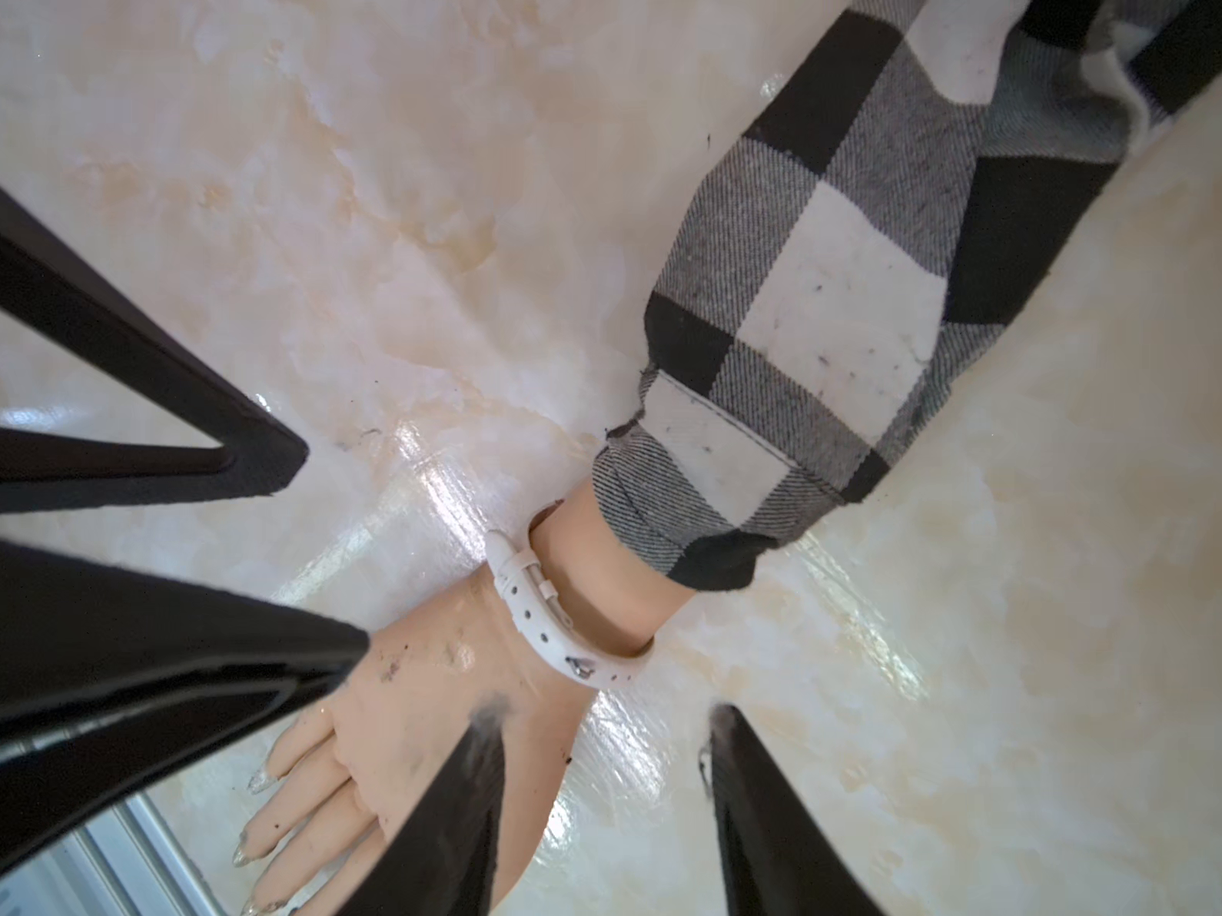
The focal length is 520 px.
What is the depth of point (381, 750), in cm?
17.7
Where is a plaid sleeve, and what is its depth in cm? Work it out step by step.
Position in the image: (882, 219)
Opposite edges: (761, 114), (1010, 321)
Apparent size = √((1010 − 761)² + (321 − 114)²) = 324 px
Real size ≈ 7.2 cm
Distance from the camera = focal length × real size ÷ apparent size = 520 × 7.2 ÷ 324 = 11.6 cm
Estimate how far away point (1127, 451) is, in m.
0.151
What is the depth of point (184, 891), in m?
0.235
